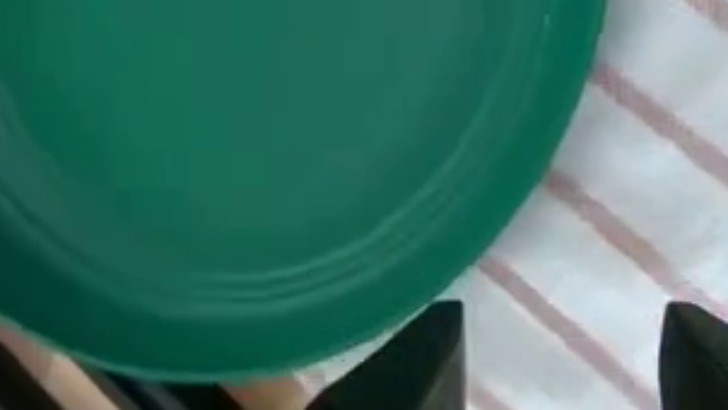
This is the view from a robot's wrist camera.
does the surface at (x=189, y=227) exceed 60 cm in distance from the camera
no
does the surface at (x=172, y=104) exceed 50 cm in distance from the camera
no
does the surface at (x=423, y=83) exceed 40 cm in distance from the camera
no
